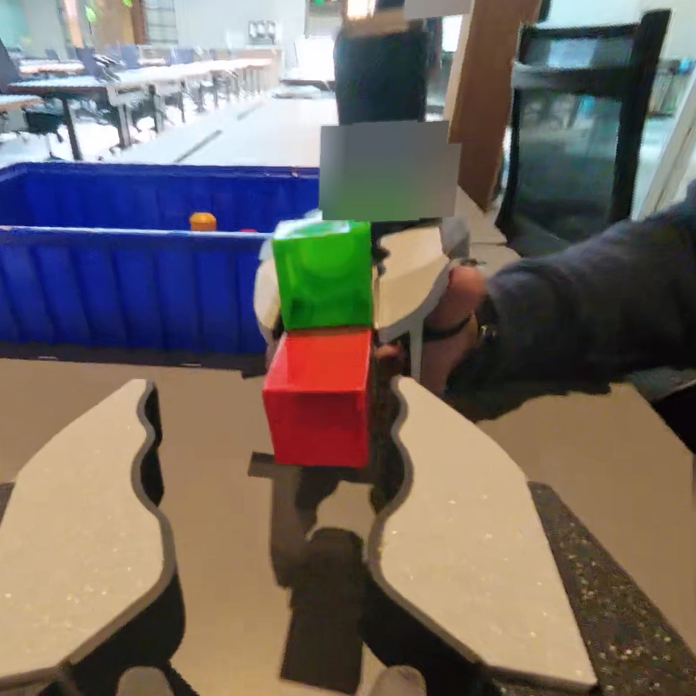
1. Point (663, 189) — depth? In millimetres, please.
3111
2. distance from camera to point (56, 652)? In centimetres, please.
5.2
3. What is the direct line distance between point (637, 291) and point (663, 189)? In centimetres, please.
317.2
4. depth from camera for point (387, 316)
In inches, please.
7.0
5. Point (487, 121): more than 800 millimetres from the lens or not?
Yes
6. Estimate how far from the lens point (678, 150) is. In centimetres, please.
296.9
